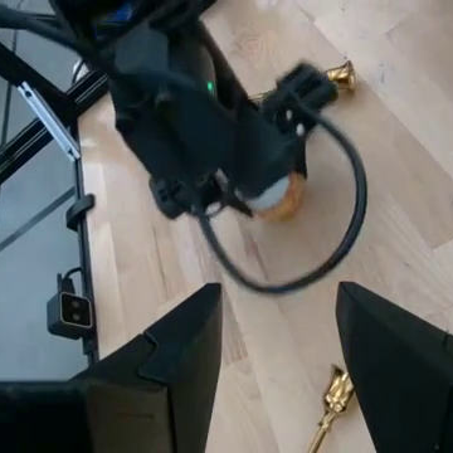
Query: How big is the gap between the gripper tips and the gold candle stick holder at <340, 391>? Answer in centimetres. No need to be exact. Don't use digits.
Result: twenty-five centimetres
